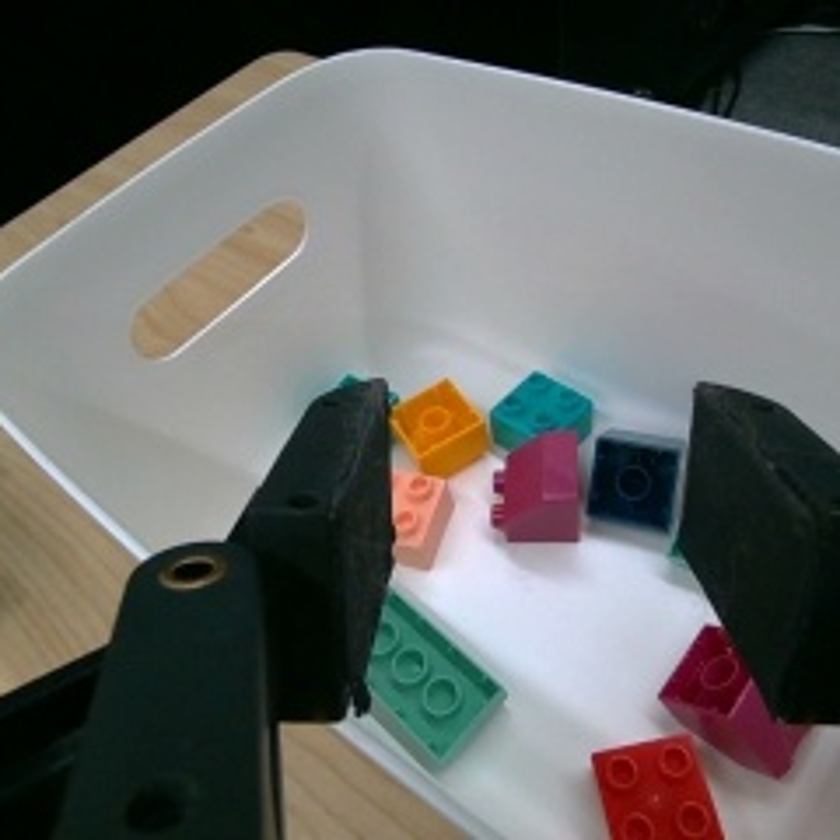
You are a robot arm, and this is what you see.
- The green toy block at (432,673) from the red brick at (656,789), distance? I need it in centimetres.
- Roughly 8.0 centimetres.
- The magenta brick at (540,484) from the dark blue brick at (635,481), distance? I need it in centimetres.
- Roughly 3.8 centimetres.
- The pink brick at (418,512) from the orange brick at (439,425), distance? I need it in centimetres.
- Roughly 4.7 centimetres.
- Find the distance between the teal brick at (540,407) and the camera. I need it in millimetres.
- Roughly 315 millimetres.
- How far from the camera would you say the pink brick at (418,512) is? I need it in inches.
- Roughly 11.4 inches.
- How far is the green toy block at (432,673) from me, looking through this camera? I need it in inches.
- Roughly 10.1 inches.
